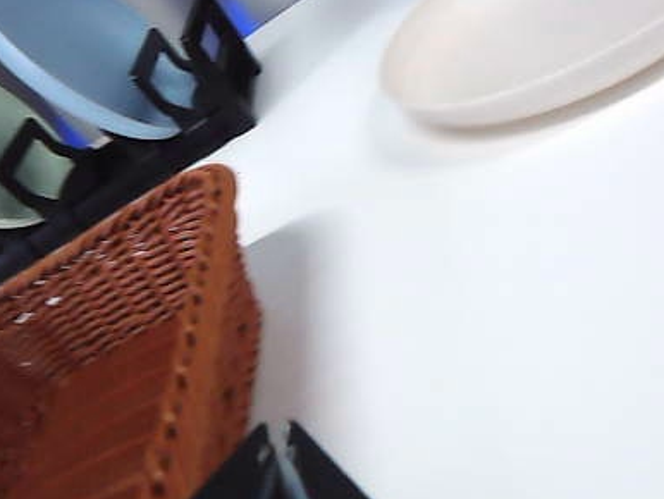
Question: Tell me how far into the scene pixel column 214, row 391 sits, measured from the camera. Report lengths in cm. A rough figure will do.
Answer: 26 cm

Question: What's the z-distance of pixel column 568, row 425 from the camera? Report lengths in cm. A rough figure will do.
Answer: 23 cm

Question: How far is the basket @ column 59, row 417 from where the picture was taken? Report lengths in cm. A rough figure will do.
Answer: 39 cm

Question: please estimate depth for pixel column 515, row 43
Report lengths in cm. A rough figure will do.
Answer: 42 cm

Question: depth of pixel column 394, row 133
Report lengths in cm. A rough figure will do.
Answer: 44 cm

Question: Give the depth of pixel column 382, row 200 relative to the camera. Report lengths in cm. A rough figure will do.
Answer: 39 cm

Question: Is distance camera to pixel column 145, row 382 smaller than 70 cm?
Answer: yes

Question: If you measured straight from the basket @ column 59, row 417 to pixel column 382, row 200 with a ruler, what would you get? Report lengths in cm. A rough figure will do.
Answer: 20 cm

